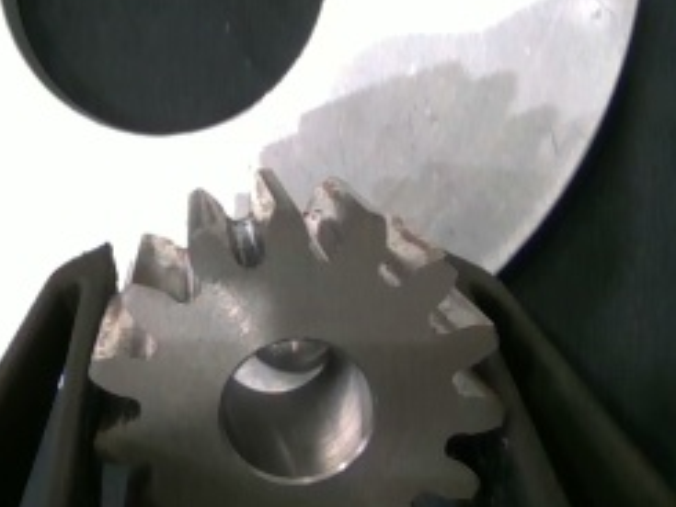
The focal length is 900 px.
[request] does the spot at (500, 249) exceed 6 centimeters in distance from the camera
Format: JSON
[reply] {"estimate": true}
[request] does the spot at (445, 67) exceed 8.1 centimeters in distance from the camera
Format: JSON
[reply] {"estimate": true}
[request] does the spot at (48, 45) exceed 19 centimeters in distance from the camera
Format: JSON
[reply] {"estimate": false}
[request] does the spot at (169, 260) exceed 20 centimeters in distance from the camera
Format: JSON
[reply] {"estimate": false}
